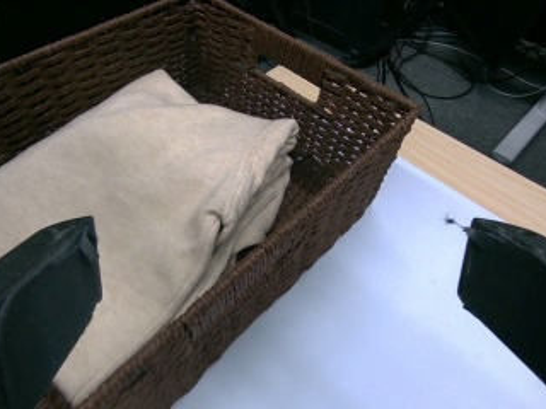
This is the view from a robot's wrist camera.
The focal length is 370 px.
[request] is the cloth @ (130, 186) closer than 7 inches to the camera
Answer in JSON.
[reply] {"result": false}
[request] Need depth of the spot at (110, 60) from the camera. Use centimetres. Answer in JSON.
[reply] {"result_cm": 34.0}
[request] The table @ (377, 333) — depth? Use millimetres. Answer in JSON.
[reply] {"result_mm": 302}
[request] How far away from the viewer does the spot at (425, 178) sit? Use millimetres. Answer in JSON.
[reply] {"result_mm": 402}
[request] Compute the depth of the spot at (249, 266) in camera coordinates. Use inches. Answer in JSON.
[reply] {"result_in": 7.7}
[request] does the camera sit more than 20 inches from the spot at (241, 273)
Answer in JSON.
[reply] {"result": false}
